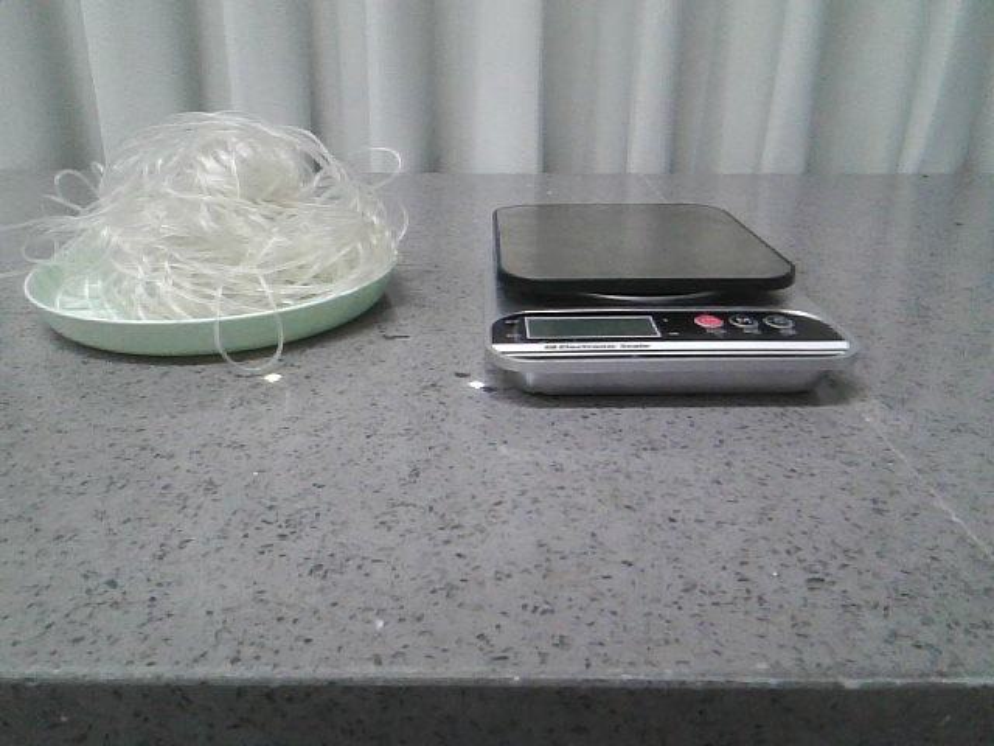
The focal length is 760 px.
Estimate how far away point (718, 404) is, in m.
0.302
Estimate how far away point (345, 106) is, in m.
0.803
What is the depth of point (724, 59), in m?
0.790
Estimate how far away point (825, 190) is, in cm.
83.1
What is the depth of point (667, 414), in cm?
30.0
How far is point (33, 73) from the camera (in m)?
0.765
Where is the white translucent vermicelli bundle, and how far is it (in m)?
(212, 215), 0.343 m
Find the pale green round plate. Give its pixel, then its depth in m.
(179, 306), 0.343 m
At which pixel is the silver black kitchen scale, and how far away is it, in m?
(637, 300), 0.343 m
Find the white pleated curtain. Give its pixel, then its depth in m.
(458, 87), 0.804 m
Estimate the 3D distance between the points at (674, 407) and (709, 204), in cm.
59.2
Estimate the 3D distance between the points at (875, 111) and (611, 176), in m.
0.282
